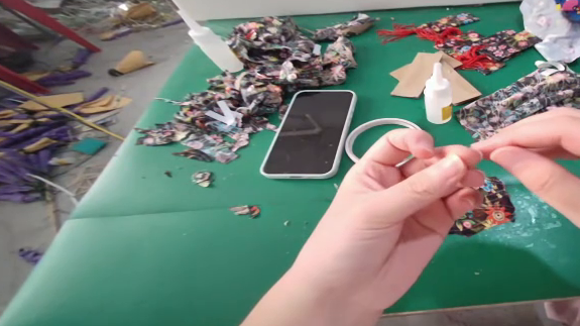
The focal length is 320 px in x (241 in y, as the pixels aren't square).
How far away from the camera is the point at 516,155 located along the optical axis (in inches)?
4.01

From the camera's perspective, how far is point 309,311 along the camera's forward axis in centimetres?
15.5

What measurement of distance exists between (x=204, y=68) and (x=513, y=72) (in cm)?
42.7

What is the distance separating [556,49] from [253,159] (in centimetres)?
42.8

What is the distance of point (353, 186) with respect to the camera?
0.548ft

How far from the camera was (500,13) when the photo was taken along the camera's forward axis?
41.4cm

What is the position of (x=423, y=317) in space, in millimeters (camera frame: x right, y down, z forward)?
(314, 528, 782)

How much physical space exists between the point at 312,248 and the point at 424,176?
0.067 m

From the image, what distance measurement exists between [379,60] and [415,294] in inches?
15.02

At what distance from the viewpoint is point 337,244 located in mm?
143

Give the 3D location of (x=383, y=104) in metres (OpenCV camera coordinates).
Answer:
(0.103, -0.093, 0.379)

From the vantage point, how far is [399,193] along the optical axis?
13.2 centimetres

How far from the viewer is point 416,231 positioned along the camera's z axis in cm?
16.0

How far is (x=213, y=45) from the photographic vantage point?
473 millimetres

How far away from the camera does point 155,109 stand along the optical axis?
0.505 meters

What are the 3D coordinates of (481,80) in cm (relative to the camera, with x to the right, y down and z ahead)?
(22.7, -14.1, 34.8)
